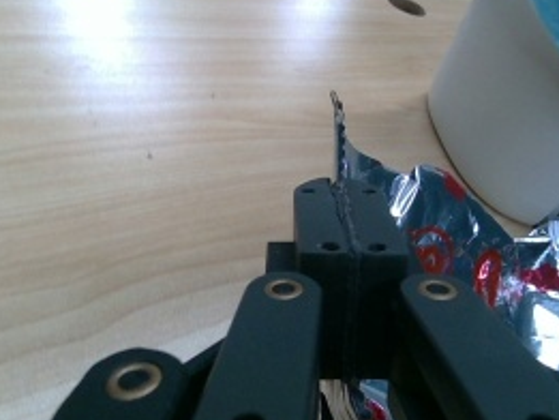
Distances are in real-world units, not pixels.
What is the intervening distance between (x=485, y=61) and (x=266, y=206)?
0.584ft

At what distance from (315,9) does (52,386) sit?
416 mm

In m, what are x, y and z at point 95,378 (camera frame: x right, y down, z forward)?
(-0.024, 0.022, 0.060)

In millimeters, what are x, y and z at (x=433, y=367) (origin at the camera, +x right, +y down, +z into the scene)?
(22, 22, 63)

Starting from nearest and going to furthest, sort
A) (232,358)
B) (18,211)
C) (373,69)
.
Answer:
(232,358)
(18,211)
(373,69)

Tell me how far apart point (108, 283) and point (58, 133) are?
0.338 feet

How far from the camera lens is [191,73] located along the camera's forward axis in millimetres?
335

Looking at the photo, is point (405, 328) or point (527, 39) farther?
point (527, 39)

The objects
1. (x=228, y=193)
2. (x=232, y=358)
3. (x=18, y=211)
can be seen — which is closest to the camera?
(x=232, y=358)

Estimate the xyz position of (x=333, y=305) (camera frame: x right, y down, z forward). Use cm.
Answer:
(1.0, 1.8, 8.7)

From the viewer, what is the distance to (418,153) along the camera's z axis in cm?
34.1

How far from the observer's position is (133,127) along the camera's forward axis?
281 mm

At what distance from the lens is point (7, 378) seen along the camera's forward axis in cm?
17.2

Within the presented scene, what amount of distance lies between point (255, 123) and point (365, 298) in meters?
0.242

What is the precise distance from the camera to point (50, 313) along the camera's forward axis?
0.192 meters

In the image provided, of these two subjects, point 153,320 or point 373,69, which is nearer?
point 153,320

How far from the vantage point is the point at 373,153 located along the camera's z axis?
326 millimetres

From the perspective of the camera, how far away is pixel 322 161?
30.4cm

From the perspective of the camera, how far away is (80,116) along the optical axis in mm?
275

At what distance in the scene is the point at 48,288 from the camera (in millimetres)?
200

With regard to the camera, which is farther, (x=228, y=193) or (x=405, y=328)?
(x=228, y=193)

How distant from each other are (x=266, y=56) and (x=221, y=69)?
0.158 ft

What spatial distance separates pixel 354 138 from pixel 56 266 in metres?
0.210
